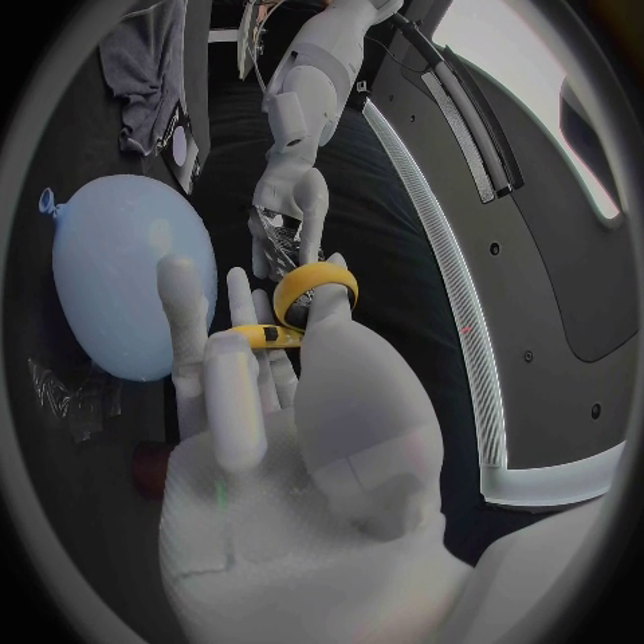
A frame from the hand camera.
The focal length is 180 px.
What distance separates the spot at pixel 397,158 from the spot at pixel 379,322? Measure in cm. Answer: 164.8 centimeters
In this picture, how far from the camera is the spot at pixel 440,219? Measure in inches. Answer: 49.7 inches
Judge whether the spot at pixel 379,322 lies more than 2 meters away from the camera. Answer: nope
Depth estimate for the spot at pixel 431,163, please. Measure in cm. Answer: 122.2 centimeters
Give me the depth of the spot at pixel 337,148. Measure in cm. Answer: 132.8 centimeters
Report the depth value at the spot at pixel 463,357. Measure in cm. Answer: 115.0 centimeters
